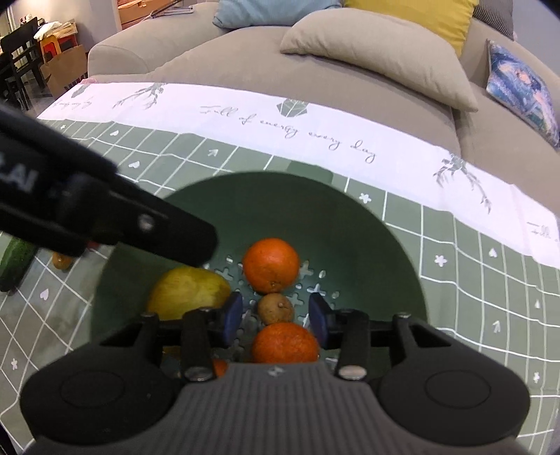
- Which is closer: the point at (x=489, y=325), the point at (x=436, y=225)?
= point at (x=489, y=325)
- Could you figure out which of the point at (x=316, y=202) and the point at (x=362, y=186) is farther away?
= point at (x=362, y=186)
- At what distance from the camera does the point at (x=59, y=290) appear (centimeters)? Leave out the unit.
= 20.0
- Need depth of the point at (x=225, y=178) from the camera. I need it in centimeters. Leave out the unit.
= 17.7
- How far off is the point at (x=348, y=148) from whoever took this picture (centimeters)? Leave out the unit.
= 32.3
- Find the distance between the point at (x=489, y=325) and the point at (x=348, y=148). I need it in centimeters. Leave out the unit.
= 27.7
